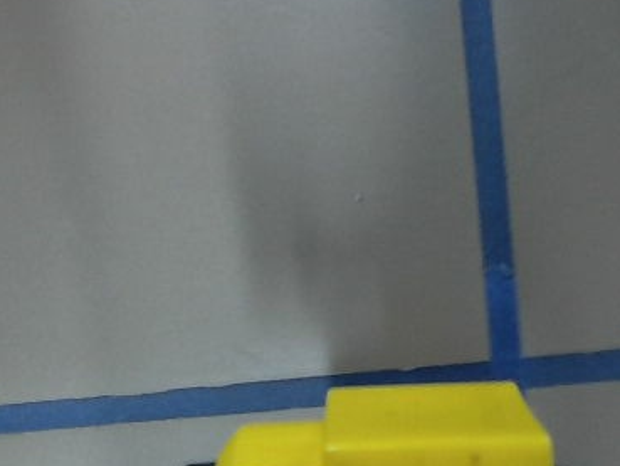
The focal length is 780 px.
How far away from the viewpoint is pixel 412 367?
0.256 m

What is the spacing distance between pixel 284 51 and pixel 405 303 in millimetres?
92

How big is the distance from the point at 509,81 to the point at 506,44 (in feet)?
0.039

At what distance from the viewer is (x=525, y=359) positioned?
9.93 inches

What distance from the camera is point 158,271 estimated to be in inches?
10.32

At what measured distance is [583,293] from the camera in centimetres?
25.0

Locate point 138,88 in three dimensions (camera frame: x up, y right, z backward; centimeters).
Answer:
(4.8, -5.7, -26.1)

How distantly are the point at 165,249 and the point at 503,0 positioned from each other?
5.40 inches

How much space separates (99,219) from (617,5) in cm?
18.3

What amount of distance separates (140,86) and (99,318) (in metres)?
0.079

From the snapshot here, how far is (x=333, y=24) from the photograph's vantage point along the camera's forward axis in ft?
0.834

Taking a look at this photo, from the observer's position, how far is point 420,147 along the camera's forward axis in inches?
9.97

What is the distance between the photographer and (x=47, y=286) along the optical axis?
0.870ft

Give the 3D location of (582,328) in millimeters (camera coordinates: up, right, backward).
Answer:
(-31, 88, -250)

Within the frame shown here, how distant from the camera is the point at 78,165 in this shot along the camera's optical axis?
26.3cm

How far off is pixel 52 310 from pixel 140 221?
1.68 inches

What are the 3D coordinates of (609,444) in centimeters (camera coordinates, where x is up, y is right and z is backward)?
(-6.8, 9.6, -25.1)

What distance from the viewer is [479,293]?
0.830 ft
